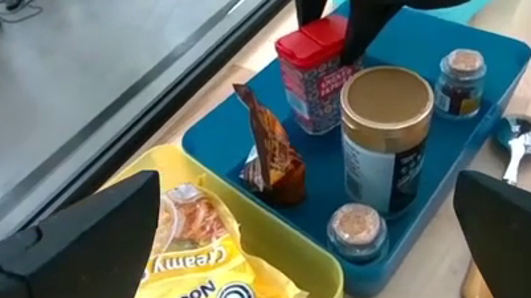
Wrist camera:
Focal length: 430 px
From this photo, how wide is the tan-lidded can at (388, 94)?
About 5.1 centimetres.
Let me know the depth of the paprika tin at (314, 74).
About 33.7 centimetres.
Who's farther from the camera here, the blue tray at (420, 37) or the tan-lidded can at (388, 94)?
The blue tray.
